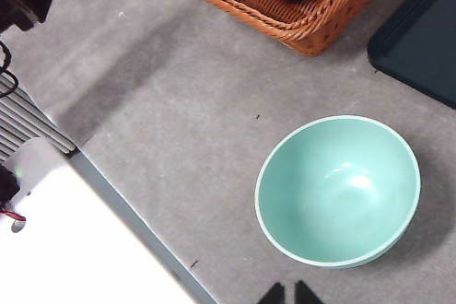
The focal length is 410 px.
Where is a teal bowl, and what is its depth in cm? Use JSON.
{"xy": [337, 189], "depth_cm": 35.0}
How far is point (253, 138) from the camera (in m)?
0.41
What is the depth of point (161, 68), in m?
0.49
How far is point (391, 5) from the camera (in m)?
0.42
